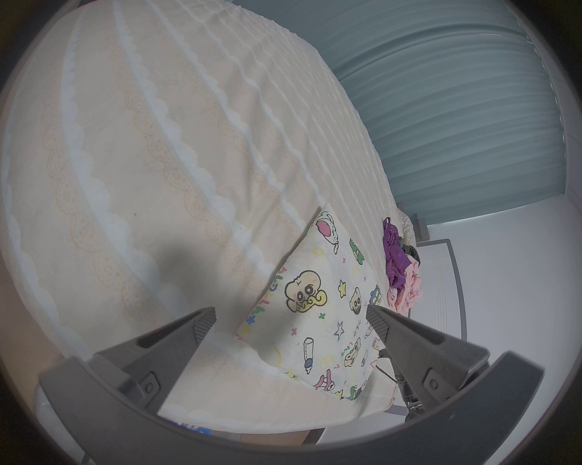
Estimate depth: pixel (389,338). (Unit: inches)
It's 2.6 inches away.

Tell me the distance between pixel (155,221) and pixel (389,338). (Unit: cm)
Straight line: 15.9 centimetres.

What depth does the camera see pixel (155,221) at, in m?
Pixel (155,221) sits about 0.085 metres away.

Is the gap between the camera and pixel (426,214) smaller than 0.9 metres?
No

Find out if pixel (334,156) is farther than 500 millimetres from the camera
No

